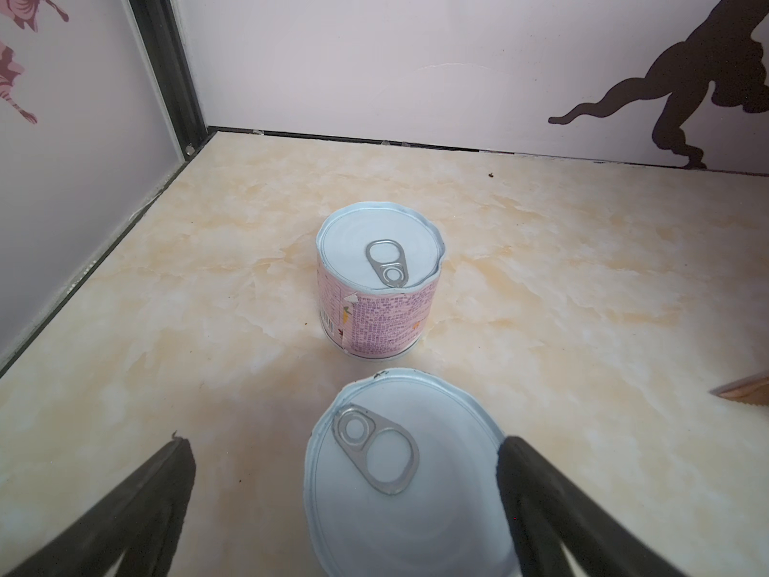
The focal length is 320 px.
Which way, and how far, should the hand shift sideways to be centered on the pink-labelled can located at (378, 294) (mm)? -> 20 mm to the right.
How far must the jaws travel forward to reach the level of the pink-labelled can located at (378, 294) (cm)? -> 7.9 cm.
